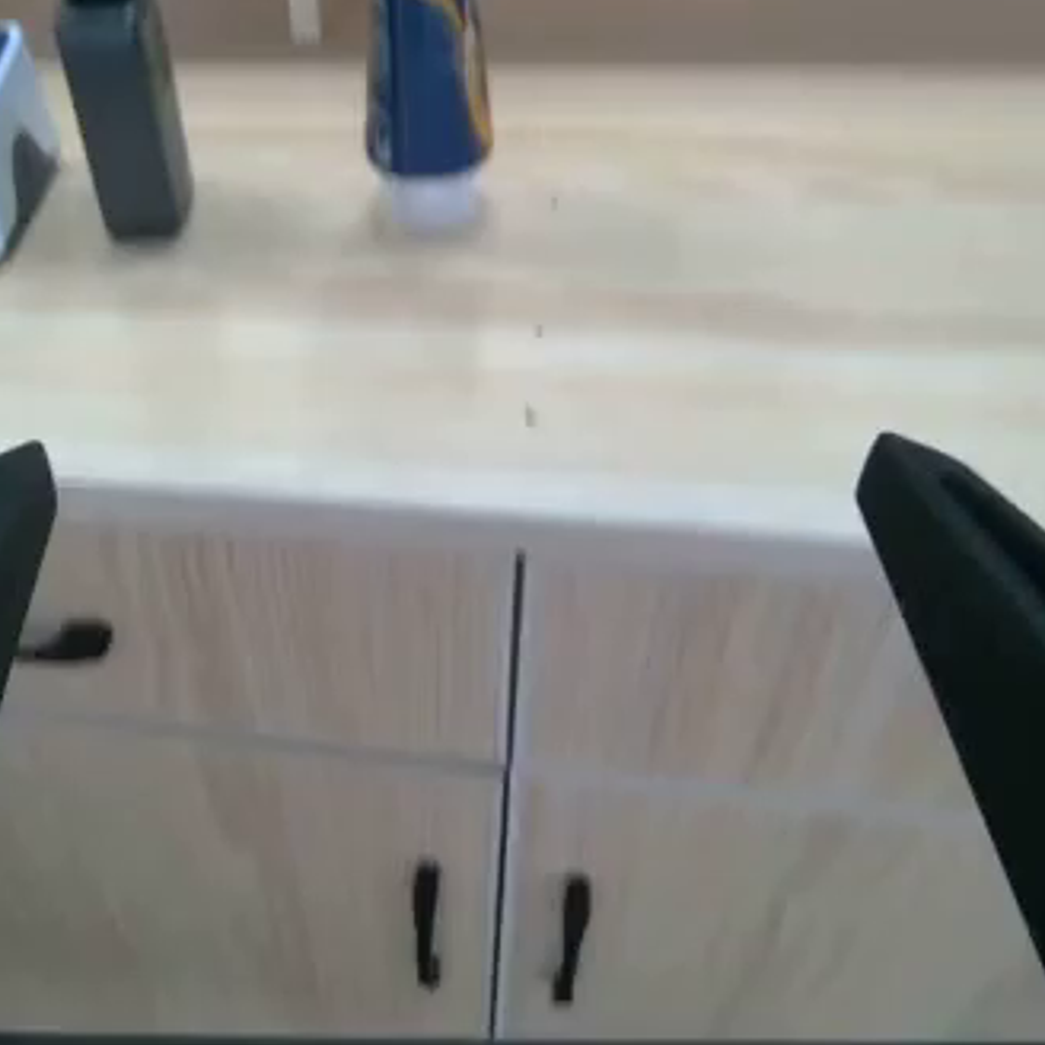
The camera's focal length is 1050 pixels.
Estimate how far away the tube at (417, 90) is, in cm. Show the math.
True size ≈ 5.0 cm
Opposite edges: (367, 90), (489, 90)
Size in pixels = 489 − 367 = 122 px
Depth = focal length × true size / size in pixels = 1050 × 5.0 / 122 = 43.0 cm
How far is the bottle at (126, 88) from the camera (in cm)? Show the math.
True size ≈ 4.4 cm
Opposite edges: (71, 99), (174, 79)
Size in pixels = √((174 − 71)² + (99 − 79)²) = 105 px
Depth = focal length × true size / size in pixels = 1050 × 4.4 / 105 = 44.0 cm
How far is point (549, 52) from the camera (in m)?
0.59
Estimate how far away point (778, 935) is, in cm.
54.7
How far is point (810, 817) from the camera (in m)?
0.46
